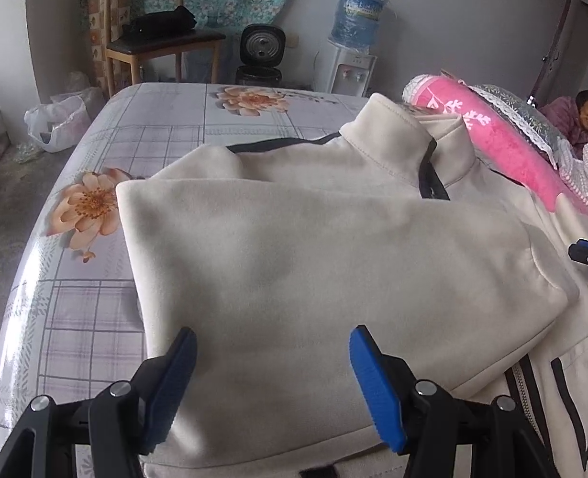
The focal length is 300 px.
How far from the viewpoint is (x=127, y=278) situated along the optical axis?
0.143 m

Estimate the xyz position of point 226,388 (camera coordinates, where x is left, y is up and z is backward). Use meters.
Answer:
(0.027, -0.062, -0.108)

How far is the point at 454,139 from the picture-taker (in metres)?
0.260

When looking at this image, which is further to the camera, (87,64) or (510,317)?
(87,64)

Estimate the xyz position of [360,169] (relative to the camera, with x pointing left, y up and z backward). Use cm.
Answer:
(-5.7, 6.0, -24.4)

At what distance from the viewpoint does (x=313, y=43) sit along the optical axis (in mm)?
1366

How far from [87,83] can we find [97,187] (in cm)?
135.7

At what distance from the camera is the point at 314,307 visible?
0.486ft

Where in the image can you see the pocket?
(579,399)

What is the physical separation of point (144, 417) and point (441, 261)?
0.649ft

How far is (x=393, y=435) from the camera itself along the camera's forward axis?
0.061m

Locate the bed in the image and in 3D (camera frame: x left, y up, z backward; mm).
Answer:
[158, 112], at (143, 140, -273)

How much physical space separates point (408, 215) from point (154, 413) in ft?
0.671

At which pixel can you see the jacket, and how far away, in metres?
(321,241), 0.178 metres

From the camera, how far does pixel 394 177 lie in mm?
245

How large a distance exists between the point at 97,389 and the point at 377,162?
0.257m

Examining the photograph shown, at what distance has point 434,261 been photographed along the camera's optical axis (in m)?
0.189

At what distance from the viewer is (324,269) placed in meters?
0.166

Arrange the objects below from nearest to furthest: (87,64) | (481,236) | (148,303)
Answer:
(148,303) < (481,236) < (87,64)

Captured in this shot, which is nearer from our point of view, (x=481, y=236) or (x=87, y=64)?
(x=481, y=236)
